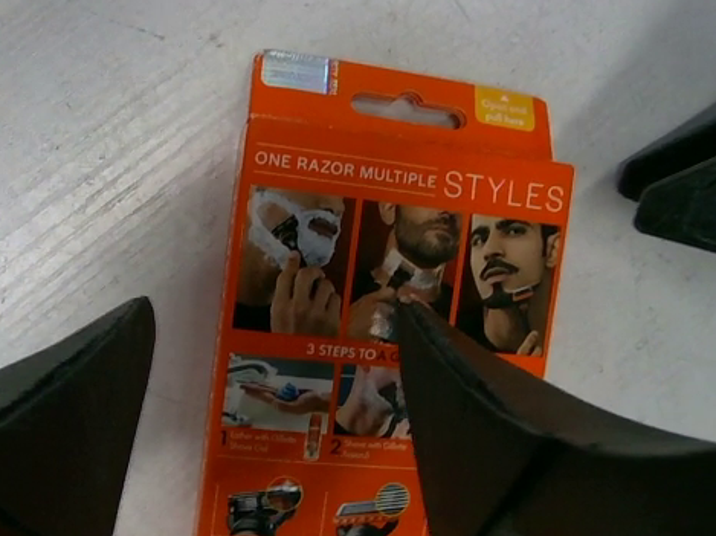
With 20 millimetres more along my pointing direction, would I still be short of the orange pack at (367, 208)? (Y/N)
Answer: Y.
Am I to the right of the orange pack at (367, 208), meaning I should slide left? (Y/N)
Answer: N.
